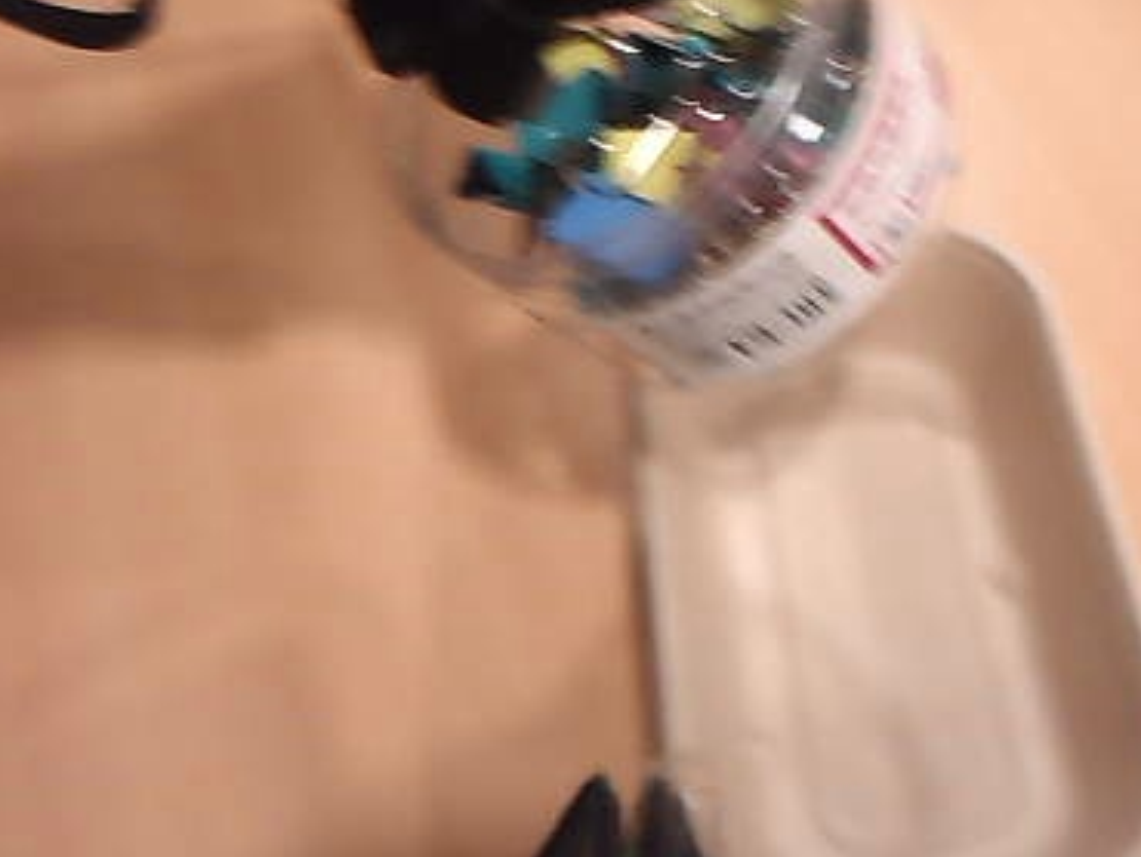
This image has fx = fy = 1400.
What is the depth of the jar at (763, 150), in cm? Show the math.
True size ≈ 7.8 cm
Edges: (578, 25), (905, 246)
Size in the image = √((905 - 578)² + (246 - 25)²) = 395 px
Depth = focal length × true size / size in the image = 1400 × 7.8 / 395 = 27.6 cm
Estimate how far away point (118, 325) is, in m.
0.438
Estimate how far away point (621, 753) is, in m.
0.357
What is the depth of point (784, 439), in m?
0.407
